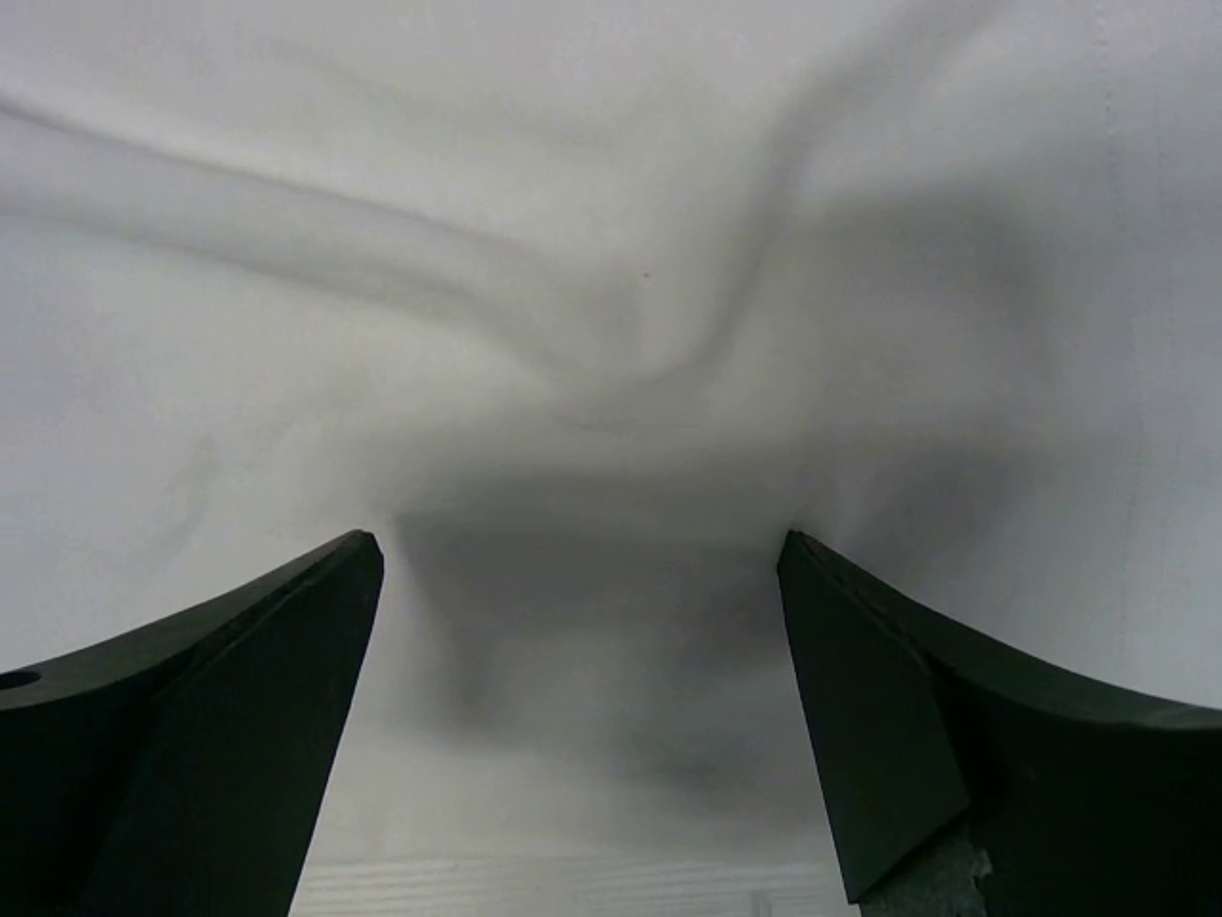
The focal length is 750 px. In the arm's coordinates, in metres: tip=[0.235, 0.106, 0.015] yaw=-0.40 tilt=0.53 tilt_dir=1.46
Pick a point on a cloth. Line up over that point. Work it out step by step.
Cloth: at (575, 297)
Spot straight below the gripper: (584, 543)
Gap right in the image ≈ -0.001 m
Gap up in the image ≈ 0.051 m
Image right, in the arm's axes = (cos(yaw), sin(yaw)) = (cos(-0.40), sin(-0.40)) = (0.921, -0.389)
Image up, in the arm's axes = (-sin(yaw), cos(yaw)) = (0.389, 0.921)
Move = gap right × image right + gap up × image up = -0.001 × (0.921, -0.389) + 0.051 × (0.389, 0.921) = (0.019, 0.047) m
New position = tip + move = (0.235, 0.106) + (0.019, 0.047) = (0.254, 0.153) m
Length of the move = √(0.019² + 0.047²) = 0.051 m
Lined up already (within 0.02 m)? 0.051 ≥ 0.02, so no
